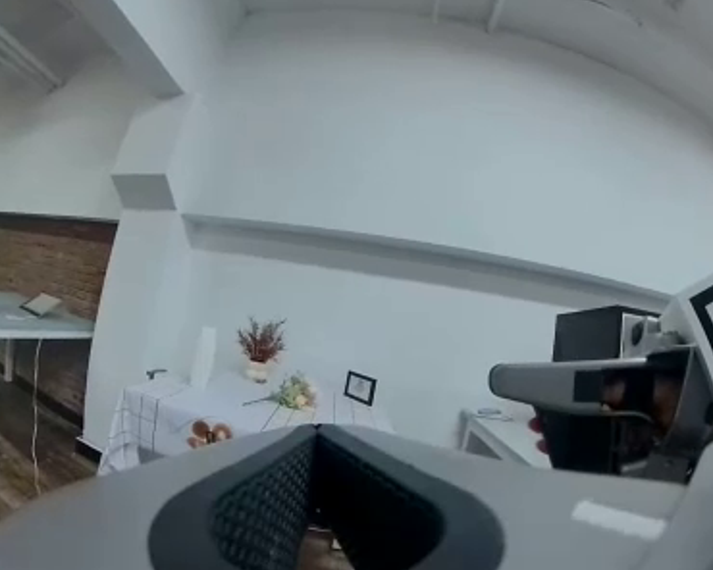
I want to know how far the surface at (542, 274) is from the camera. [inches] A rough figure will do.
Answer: 56 in
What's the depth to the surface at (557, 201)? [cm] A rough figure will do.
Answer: 132 cm
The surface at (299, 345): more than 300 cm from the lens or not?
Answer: no
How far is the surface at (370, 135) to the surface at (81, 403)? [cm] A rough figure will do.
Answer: 246 cm
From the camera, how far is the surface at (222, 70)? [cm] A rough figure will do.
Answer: 148 cm
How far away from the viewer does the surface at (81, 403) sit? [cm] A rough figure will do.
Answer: 136 cm
